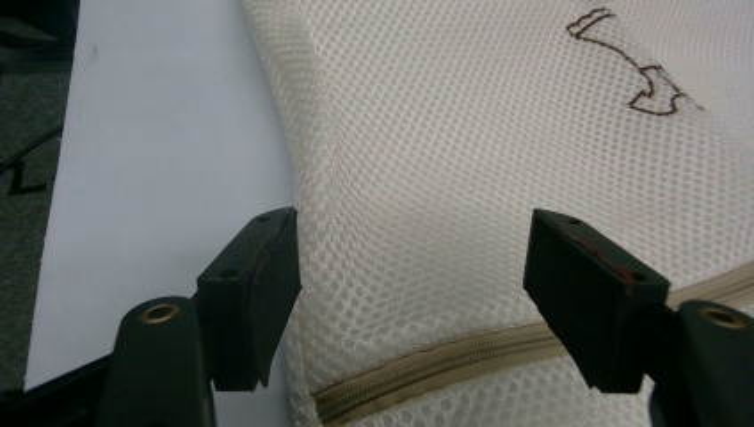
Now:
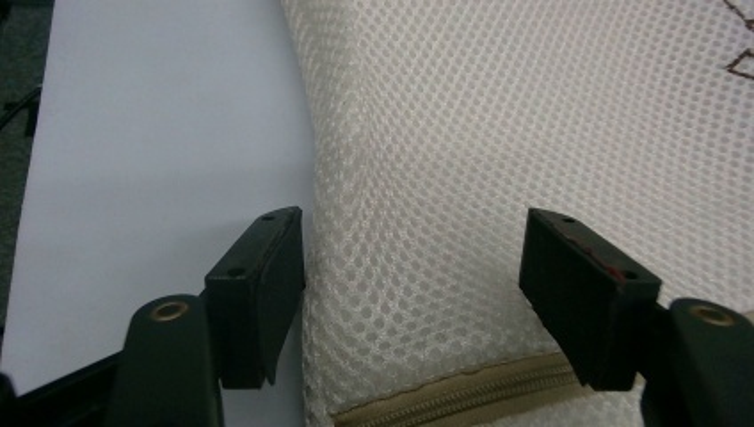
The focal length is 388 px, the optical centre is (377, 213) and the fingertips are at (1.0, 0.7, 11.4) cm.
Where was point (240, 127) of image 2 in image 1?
[230, 168]
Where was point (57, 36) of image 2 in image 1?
[74, 100]
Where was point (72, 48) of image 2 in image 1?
[86, 109]
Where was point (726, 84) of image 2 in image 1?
[629, 117]
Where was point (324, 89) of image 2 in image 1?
[300, 133]
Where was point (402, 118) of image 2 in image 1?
[366, 154]
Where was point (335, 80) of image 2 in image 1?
[308, 125]
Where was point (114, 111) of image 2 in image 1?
[123, 158]
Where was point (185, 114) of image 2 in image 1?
[183, 159]
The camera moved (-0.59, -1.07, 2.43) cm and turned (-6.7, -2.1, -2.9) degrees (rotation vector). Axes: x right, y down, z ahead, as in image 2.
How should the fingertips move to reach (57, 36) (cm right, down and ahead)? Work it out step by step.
Match in image 1: (74, 100)
Lens distortion: small
Without the rotation = (74, 100) rotated by (6.7, 2.1, 2.9) degrees = (91, 37)
Disparity in x = 91 - 57 = 34 px
Pixels from centre = 91 - 377 = -286 px
Depth = (focal length * move right - pixels from centre * move ahead) / disparity = (388 * (-0.59) - (-286) * 2.43) / 34 = (-228.92 - (-694.98)) / 34 = 466.06 / 34 = 13.7 cm
Right of the camera = (x - centre x) * depth / focal length = (57 - 377) * 13.7 / 388 = -11.3 cm
Down from the camera = (y - centre y) * depth / focal length = (36 - 213) * 13.7 / 388 = -6.2 cm
From the fingertips = (right, down, depth) - fingertips = (-11.3, -6.2, 13.7) - (1.0, 0.7, 11.4) = (-12.3, -6.9, 2.3) cm
Between the fingers? no
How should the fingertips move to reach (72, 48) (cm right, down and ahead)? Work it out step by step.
Match in image 1: (86, 109)
Lens distortion: small
Without the rotation = (86, 109) rotated by (6.7, 2.1, 2.9) degrees = (103, 47)
Disparity in x = 103 - 72 = 31 px
Pixels from centre = 103 - 377 = -274 px
Depth = (focal length * move right - pixels from centre * move ahead) / disparity = (388 * (-0.59) - (-274) * 2.43) / 31 = (-228.92 - (-665.82)) / 31 = 436.9 / 31 = 14.1 cm
Right of the camera ≈ -11.2 cm
Down from the camera ≈ -6.1 cm
From the fingertips = (right, down, depth) - fingertips = (-11.2, -6.1, 14.1) - (1.0, 0.7, 11.4) = (-12.2, -6.8, 2.7) cm
Between the fingers? no
